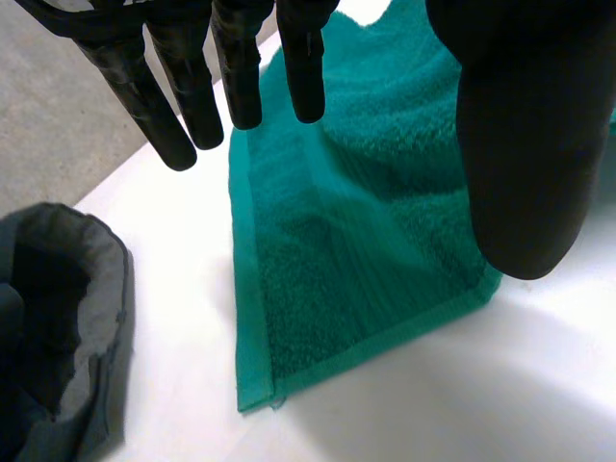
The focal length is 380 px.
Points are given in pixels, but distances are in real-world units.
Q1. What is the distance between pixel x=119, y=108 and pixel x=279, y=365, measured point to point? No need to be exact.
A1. 0.55 meters.

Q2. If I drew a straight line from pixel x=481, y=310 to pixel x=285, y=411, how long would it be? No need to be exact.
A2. 0.09 meters.

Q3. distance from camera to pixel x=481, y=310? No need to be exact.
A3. 0.15 meters.

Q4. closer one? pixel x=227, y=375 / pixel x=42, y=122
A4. Pixel x=227, y=375.

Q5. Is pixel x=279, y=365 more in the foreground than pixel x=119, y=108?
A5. Yes.

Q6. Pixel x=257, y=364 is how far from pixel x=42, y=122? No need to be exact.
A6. 0.54 meters.

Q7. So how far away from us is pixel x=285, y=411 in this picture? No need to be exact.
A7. 0.16 meters.

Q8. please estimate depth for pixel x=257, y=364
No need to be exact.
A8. 0.18 meters.

